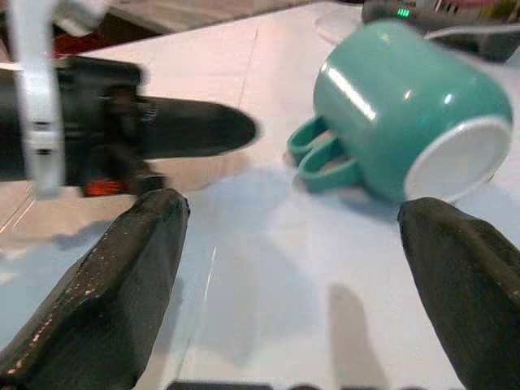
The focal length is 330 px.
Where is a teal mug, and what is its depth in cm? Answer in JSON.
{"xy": [419, 122], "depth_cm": 14.5}
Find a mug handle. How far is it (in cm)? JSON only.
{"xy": [345, 174], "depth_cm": 18.6}
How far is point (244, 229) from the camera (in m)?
0.17
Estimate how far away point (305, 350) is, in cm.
12.9
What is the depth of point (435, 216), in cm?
8.1
